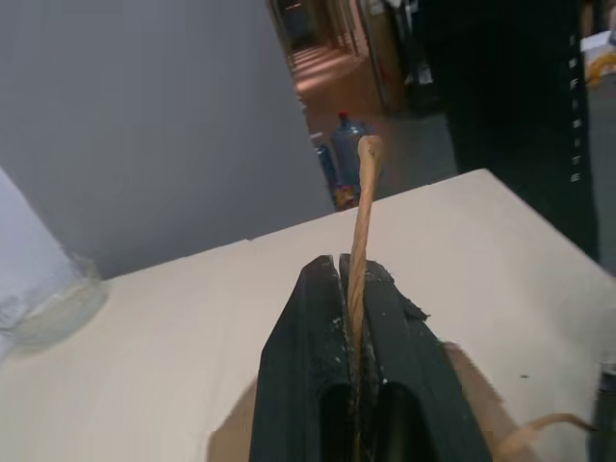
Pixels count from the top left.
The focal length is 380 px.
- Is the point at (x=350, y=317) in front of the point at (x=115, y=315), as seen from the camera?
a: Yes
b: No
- a
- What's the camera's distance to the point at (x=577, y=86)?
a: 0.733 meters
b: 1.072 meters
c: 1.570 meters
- a
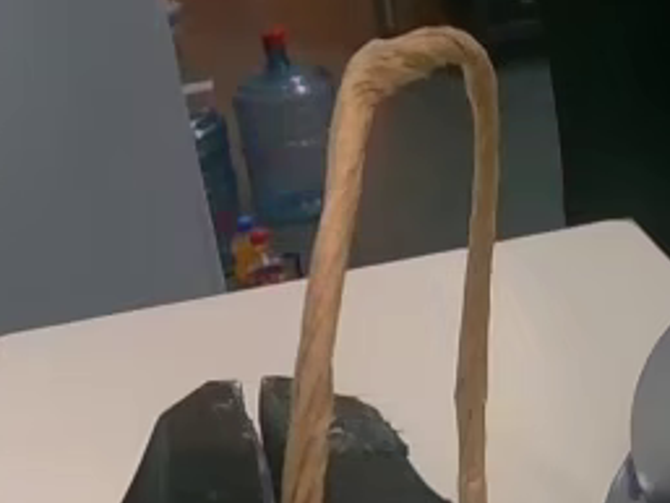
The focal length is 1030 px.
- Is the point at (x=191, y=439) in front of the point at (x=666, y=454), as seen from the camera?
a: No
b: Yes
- b
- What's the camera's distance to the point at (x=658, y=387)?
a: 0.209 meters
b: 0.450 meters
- a
